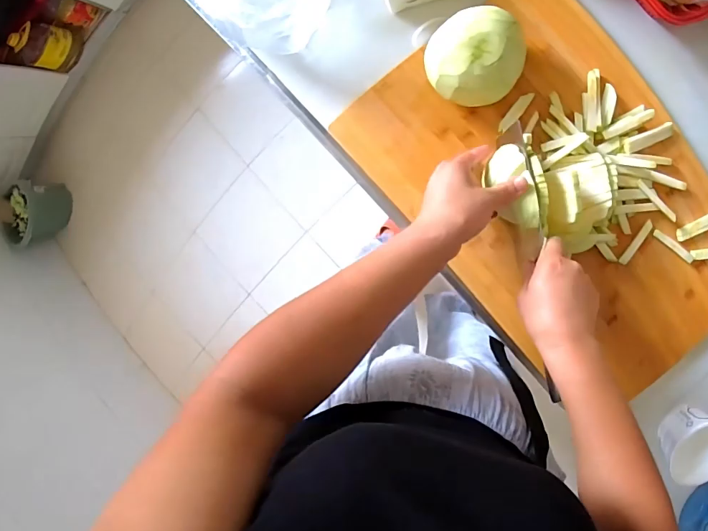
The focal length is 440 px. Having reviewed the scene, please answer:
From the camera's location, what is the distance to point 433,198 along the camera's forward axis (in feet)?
1.309

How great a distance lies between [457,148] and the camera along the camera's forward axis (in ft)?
1.649

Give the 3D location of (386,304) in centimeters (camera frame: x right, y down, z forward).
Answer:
(2.8, 3.3, 37.8)

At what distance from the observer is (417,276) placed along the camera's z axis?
379 mm

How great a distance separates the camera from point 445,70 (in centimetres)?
42.7

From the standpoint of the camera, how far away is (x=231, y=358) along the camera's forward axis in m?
0.328

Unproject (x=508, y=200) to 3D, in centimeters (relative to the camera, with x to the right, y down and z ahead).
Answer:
(14.6, -6.4, 40.2)

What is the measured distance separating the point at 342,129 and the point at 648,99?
391 mm

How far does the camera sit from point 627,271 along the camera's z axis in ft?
1.561

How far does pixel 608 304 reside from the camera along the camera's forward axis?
0.493 m

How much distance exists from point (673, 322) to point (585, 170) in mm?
255

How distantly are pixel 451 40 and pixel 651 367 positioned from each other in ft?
1.661

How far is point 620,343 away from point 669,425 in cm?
16.4

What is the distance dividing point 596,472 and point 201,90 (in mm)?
1575

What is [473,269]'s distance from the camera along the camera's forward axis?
51.2cm

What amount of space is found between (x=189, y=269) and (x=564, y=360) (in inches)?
56.72

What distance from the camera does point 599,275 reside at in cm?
49.0

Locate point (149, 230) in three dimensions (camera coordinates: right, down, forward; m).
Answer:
(-0.782, -0.145, 1.533)
